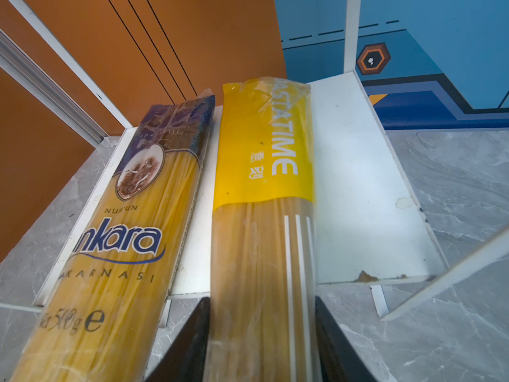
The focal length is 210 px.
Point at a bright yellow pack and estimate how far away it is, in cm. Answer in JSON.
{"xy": [260, 185], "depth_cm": 12.9}
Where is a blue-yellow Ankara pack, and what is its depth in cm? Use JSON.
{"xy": [122, 237], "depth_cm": 14.0}
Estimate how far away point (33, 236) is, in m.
0.47
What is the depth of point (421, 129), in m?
0.38
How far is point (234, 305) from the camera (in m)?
0.09
